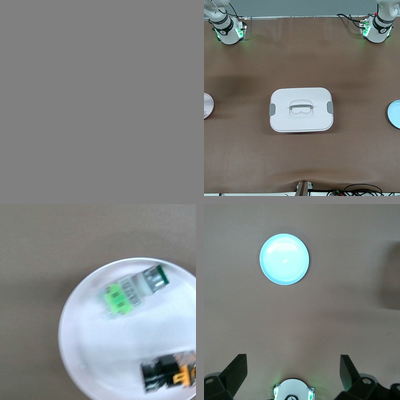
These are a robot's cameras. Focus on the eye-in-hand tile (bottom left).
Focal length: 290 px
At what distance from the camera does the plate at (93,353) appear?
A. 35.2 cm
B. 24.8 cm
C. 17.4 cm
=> A
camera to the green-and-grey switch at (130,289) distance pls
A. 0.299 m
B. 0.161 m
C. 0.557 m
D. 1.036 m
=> A
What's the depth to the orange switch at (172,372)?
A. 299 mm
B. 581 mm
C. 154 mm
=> A
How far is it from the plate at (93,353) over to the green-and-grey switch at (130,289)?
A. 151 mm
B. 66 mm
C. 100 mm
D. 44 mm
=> C
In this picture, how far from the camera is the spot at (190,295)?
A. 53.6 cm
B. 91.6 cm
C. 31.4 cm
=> C
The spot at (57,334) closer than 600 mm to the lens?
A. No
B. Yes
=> B
